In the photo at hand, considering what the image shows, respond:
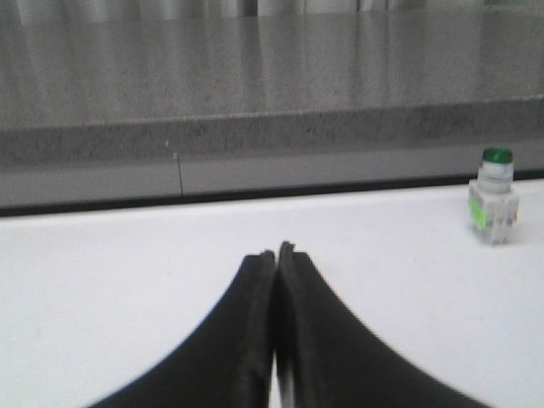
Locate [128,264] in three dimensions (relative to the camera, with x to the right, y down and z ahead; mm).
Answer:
(-127, 53, 444)

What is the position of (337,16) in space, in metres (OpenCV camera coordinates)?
(0.135, -0.385, 1.000)

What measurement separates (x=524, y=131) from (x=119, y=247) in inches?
16.66

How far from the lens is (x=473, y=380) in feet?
1.06

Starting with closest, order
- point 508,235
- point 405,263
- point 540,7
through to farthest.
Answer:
1. point 405,263
2. point 508,235
3. point 540,7

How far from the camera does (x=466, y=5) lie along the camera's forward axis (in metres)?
1.08

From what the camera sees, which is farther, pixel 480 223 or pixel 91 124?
pixel 91 124

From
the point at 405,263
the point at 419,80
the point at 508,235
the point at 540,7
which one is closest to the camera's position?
the point at 405,263

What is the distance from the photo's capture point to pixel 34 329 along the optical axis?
0.38 metres

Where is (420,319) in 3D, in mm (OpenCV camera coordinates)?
(109, 84, 372)

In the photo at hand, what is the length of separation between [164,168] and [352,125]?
19.9cm

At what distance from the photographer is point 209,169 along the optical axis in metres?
0.52

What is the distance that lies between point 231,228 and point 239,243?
0.03 meters

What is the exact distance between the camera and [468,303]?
38.4 centimetres

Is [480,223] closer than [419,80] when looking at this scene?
Yes

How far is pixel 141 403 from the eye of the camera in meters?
0.06

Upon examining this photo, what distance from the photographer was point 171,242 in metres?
0.47

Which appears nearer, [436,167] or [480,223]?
[480,223]

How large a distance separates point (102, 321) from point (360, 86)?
0.36 metres

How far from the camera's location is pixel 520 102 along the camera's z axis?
498mm

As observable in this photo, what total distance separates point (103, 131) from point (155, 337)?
0.22 meters

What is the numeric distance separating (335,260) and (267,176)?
0.14 metres

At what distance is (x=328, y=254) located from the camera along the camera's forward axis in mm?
447
